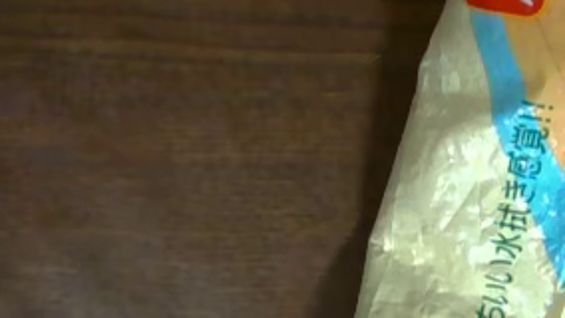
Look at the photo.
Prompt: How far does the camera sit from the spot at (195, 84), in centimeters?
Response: 17.1 cm.

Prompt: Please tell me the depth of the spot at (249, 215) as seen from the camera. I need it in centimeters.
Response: 17.5 cm.

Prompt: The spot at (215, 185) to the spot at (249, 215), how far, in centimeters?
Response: 1.2 cm.

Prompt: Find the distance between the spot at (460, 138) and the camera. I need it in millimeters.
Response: 138 mm.

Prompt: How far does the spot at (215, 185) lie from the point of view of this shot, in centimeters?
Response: 17.5 cm.

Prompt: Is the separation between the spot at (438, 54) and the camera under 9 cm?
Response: No.

